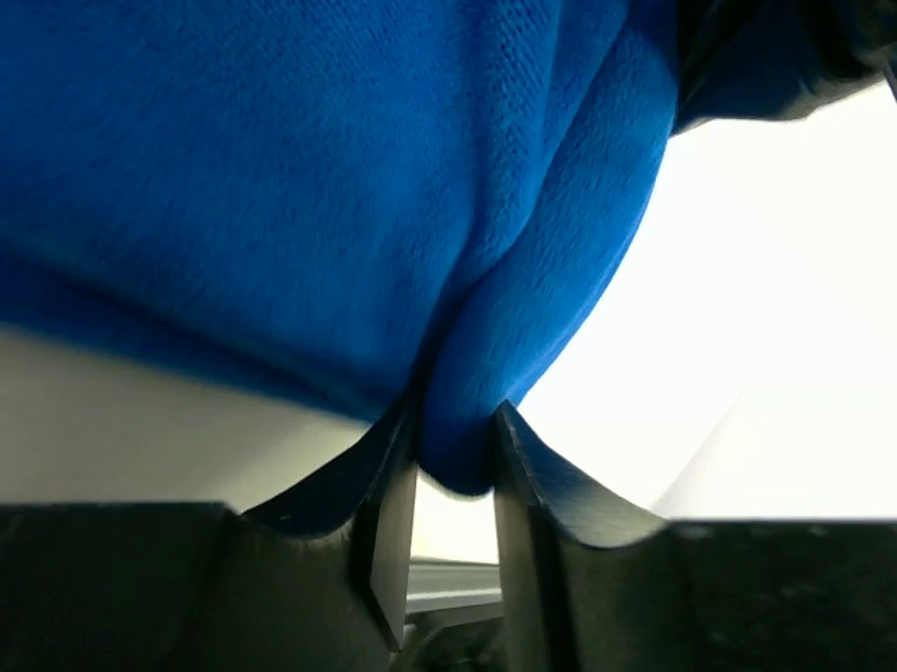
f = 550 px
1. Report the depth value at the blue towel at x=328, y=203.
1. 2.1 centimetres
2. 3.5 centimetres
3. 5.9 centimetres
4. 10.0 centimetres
4
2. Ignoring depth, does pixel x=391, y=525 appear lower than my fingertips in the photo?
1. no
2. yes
2
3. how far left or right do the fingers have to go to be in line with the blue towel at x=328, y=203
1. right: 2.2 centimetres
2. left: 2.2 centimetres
2
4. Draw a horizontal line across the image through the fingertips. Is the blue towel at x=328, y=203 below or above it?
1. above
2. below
1
